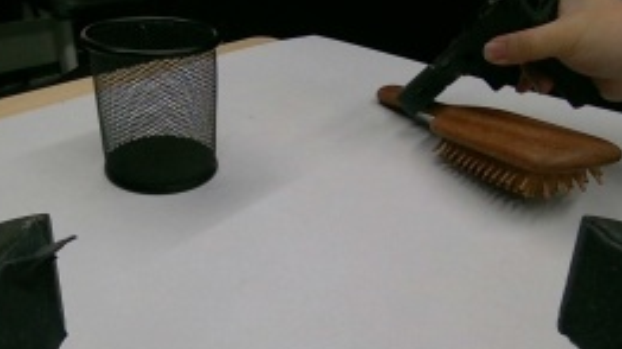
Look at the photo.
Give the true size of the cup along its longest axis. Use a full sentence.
At full length, the cup measures close to 126 millimeters.
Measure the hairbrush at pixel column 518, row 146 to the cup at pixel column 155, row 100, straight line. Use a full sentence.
The hairbrush and the cup sit about 253 millimeters from each other.
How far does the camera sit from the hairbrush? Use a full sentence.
In this image, the depth of the hairbrush is roughly 366 millimeters.
